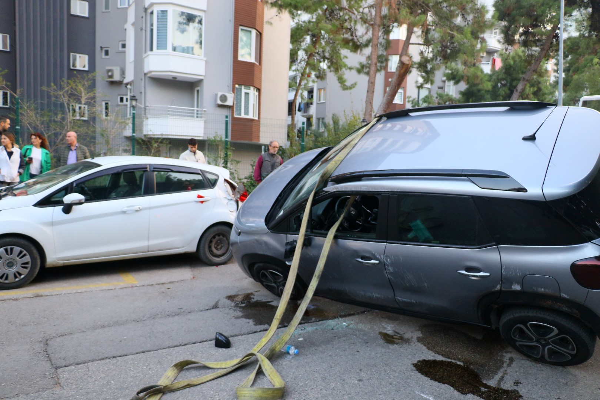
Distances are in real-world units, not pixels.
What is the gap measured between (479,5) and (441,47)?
186 centimetres

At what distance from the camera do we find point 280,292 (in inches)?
209

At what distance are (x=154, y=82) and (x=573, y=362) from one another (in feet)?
72.5

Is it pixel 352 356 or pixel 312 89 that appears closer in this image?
pixel 352 356

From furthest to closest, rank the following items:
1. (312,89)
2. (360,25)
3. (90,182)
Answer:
(312,89) → (360,25) → (90,182)

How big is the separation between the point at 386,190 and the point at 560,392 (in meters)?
1.96

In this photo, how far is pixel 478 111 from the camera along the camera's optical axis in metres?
4.45

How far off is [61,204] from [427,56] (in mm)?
17496

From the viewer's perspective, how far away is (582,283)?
11.2ft

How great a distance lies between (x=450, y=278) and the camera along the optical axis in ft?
12.8

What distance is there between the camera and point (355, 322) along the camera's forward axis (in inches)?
192

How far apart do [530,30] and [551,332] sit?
21.0 meters

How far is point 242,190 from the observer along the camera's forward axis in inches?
298

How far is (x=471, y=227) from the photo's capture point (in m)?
3.85

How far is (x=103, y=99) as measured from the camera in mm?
29922

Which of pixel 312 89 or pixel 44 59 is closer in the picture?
pixel 44 59

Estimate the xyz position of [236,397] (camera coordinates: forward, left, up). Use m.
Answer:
(3.38, 0.43, -1.36)

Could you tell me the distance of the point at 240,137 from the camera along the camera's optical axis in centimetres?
2266

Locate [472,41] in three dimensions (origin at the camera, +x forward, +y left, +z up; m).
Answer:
(17.30, -6.05, 5.58)

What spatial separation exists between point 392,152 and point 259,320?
210 centimetres

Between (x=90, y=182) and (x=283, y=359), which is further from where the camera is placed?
(x=90, y=182)

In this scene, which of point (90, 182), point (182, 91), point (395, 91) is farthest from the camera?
point (182, 91)

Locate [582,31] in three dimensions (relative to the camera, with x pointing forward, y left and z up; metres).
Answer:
(21.00, -12.07, 7.20)
